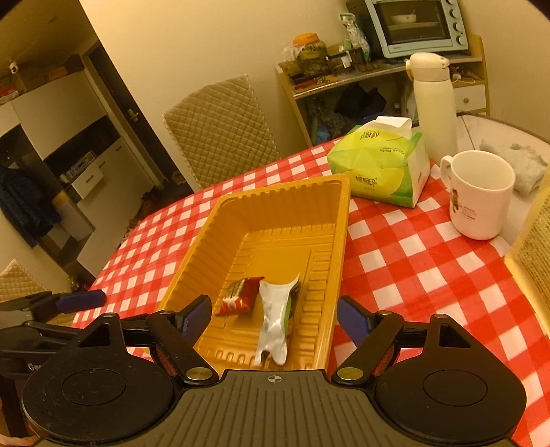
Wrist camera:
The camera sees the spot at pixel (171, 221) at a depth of 582 millimeters.
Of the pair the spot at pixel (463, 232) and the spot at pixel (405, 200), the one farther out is the spot at pixel (405, 200).
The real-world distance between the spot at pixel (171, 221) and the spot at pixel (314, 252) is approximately 388 millimeters.
